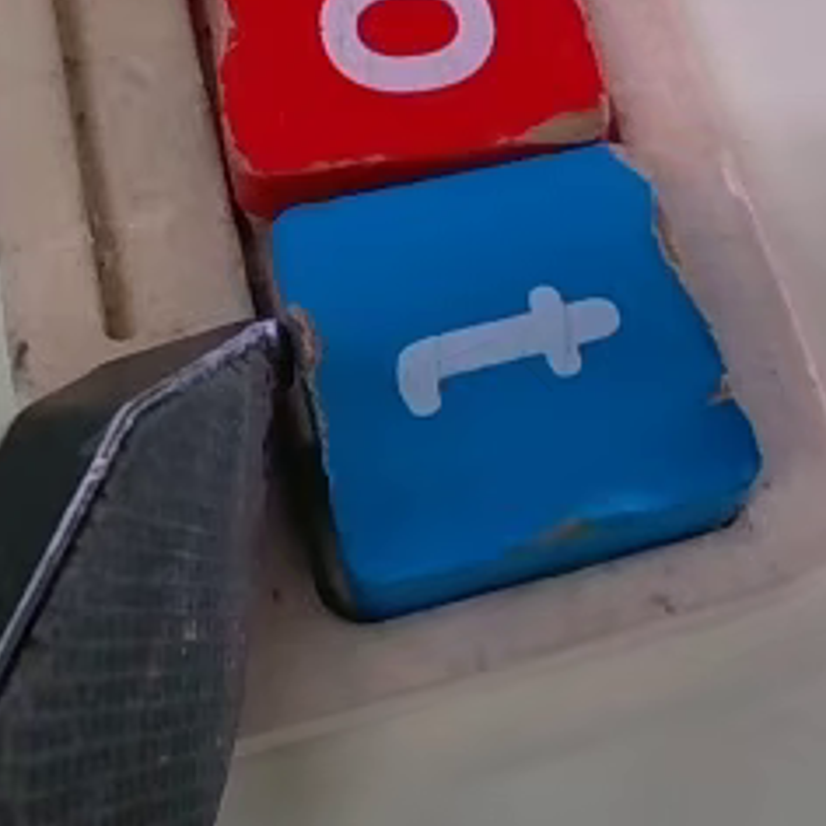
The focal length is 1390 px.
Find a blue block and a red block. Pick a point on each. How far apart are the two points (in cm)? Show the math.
Blue block: at (526, 418), depth ≈ 10.1 cm
Red block: at (404, 26), depth ≈ 11.5 cm
Offset in the image plane ≈ 3.3 cm
Depth offset = 11.5 − 10.1 = 1.4 cm
Straight-line distance = √(offset in the image plane² + depth offset²) = √(3.3² + 1.4²) = 3.6 cm
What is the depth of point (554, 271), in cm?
10.6
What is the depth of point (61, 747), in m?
0.064
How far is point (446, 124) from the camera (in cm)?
11.1
